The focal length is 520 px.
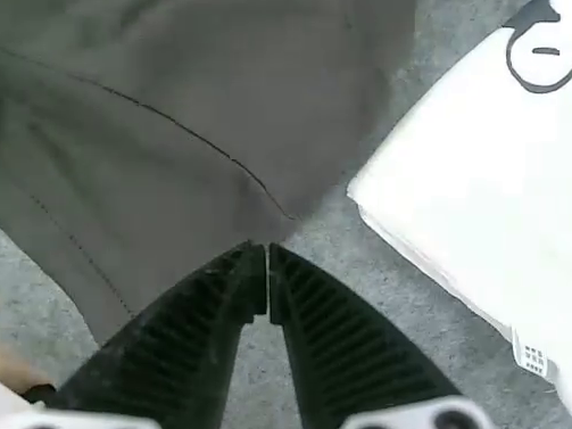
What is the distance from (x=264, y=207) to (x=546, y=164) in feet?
0.37

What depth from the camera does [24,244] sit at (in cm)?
21.7

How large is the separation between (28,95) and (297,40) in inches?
3.98

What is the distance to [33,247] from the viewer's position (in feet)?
0.72

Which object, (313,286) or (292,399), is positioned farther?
(292,399)

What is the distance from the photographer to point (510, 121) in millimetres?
194

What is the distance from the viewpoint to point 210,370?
95mm

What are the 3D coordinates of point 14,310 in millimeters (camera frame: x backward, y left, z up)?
(-231, 118, -41)

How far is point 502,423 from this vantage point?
28.3cm

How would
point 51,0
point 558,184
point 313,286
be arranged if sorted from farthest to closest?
point 558,184, point 51,0, point 313,286

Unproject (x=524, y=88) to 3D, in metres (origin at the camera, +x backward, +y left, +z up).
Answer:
(-0.190, -0.089, 0.047)

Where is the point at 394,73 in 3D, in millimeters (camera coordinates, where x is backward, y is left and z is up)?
(-199, -42, 55)

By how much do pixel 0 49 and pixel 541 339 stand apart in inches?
9.24

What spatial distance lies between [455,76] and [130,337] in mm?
153

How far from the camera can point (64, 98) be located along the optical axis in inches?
7.58

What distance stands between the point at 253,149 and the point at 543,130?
113 mm

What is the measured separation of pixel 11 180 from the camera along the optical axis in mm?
205

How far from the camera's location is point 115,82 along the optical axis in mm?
192

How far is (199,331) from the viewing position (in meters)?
0.10

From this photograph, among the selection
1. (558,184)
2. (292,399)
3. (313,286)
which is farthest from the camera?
(292,399)

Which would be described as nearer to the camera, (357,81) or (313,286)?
(313,286)

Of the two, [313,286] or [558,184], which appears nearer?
[313,286]

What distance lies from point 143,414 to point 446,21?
17.3 cm
